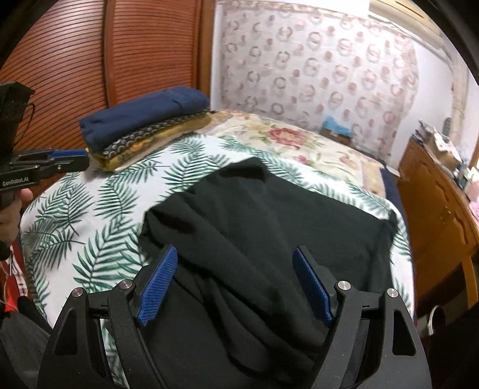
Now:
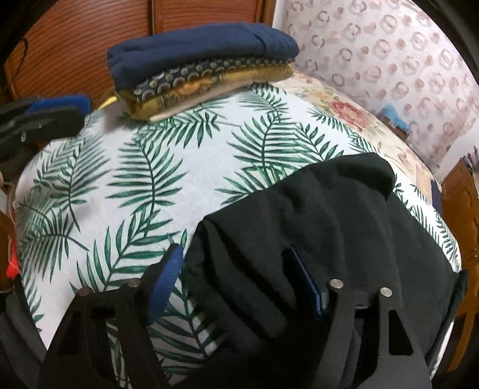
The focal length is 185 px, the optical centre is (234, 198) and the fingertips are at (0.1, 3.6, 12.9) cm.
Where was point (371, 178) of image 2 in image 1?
[248, 172]
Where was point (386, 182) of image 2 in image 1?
[259, 171]
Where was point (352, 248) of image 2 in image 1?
[234, 216]
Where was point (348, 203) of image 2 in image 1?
[230, 190]
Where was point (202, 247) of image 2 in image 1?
[146, 225]
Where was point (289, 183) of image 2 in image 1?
[191, 188]
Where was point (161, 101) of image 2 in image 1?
[121, 157]
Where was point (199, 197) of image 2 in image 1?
[146, 207]
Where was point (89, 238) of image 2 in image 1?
[85, 237]
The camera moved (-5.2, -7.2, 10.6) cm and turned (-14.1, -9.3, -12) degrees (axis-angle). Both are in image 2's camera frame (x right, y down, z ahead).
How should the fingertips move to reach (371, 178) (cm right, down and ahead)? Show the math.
Match in image 1: (248, 172)
Lens distortion: too large to triangulate
Depth ~ 13.4 cm
Right of the camera ~ 12.5 cm
Down from the camera ~ -1.8 cm
From the fingertips = (right, down, depth) - fingertips = (12.5, -1.8, 13.4) - (0.1, 3.6, 12.9) = (12.4, -5.4, 0.5) cm
Between the fingers? no
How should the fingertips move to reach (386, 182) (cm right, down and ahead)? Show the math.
Match in image 1: (259, 171)
Lens distortion: too large to triangulate
Depth ~ 12.8 cm
Right of the camera ~ 14.2 cm
Down from the camera ~ -1.5 cm
From the fingertips = (right, down, depth) - fingertips = (14.2, -1.5, 12.8) - (0.1, 3.6, 12.9) = (14.1, -5.1, -0.1) cm
Between the fingers? no
